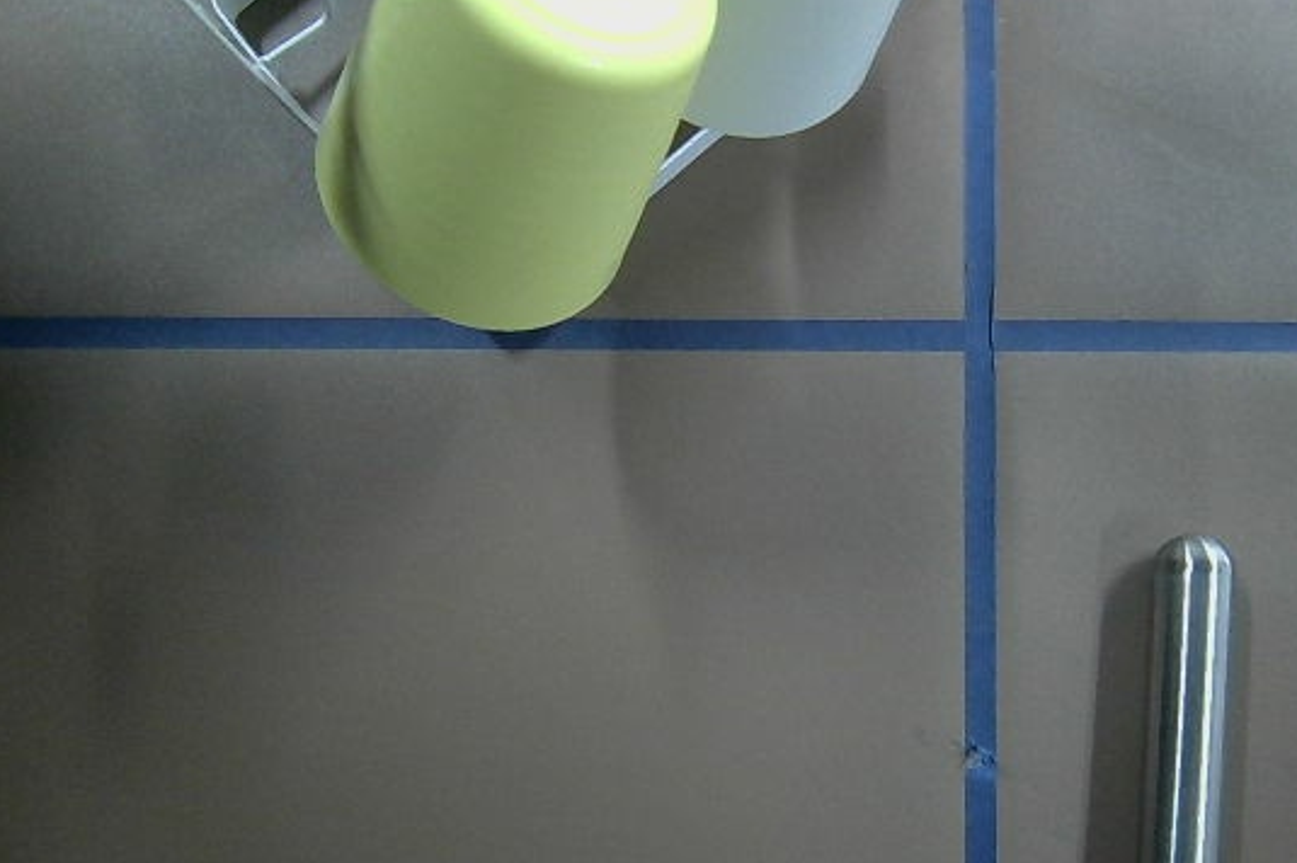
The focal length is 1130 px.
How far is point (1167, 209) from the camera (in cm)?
35.8
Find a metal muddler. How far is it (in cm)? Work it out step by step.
Location: (1191, 631)
Opposite edges: (1147, 825), (1219, 829)
Size in pixels = √((1219 - 1147)² + (829 - 825)²) = 72 px
Real size ≈ 2.1 cm
Distance = focal length · real size / size in pixels = 1130 · 2.1 / 72 = 33.0 cm
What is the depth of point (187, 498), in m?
0.350
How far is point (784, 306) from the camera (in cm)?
35.5
